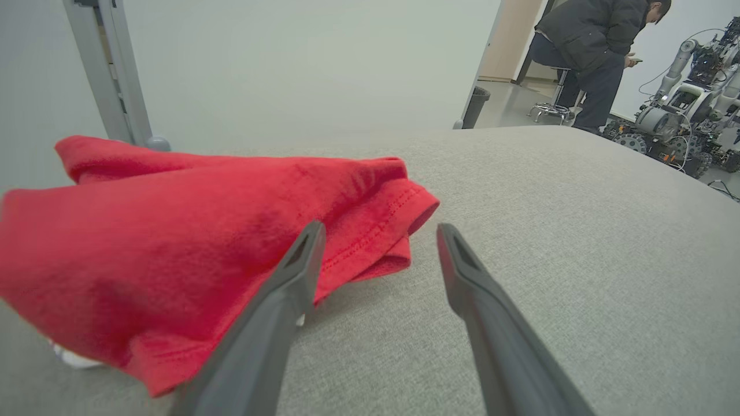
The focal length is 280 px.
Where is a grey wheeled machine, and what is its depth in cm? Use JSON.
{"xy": [677, 115], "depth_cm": 168.7}
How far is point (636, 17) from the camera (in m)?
1.637
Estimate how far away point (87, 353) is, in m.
0.116
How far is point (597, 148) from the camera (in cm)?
60.0
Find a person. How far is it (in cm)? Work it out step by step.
Location: (589, 34)
Edge pixels: (541, 19), (627, 67)
Apparent size = √((627 - 541)² + (67 - 19)²) = 98 px
Real size ≈ 64.8 cm
Depth = focal length × real size / apparent size = 280 × 64.8 / 98 = 185.1 cm
